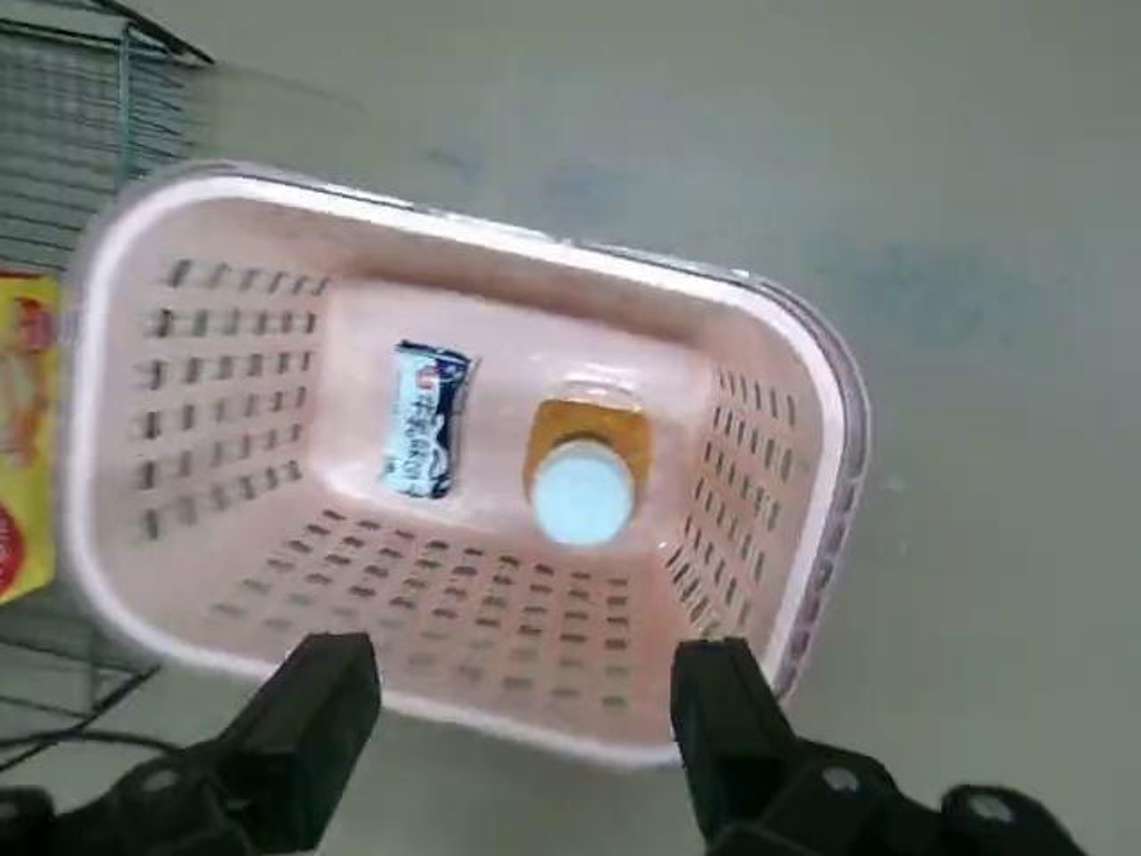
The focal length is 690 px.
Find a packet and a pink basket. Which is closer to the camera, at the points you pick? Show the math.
Packet: pixel (428, 419), depth: about 40.1 cm
Pink basket: pixel (840, 412), depth: about 24.3 cm
Comparison: 24.3 < 40.1
Answer: pink basket
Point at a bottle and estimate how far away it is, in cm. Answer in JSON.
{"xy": [582, 477], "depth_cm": 26.1}
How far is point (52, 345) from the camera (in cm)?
40.9
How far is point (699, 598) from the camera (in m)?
0.350
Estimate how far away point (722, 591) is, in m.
0.326
